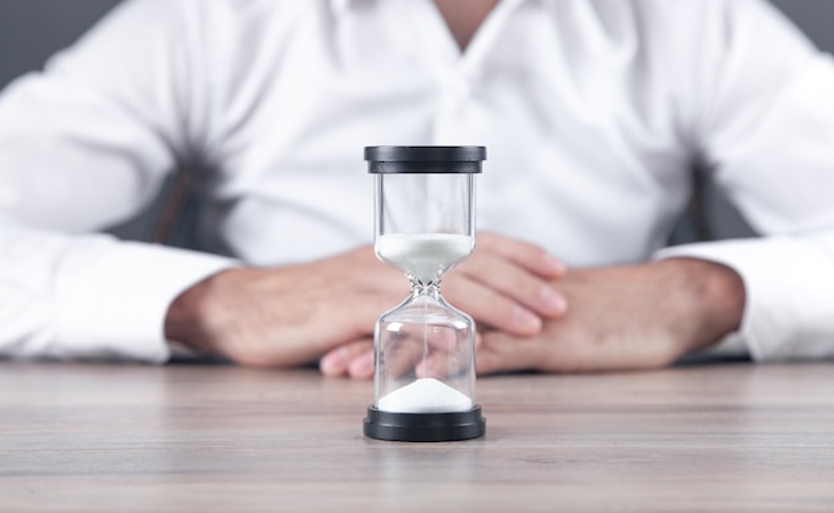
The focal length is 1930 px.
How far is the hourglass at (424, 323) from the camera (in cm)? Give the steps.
Opposite edges: (424, 146), (424, 442)
True span ≈ 11.2 cm
Span in pixels = 442 − 146 = 296 px
Depth = focal length × true span / span in pixels = 1930 × 11.2 / 296 = 73.0 cm
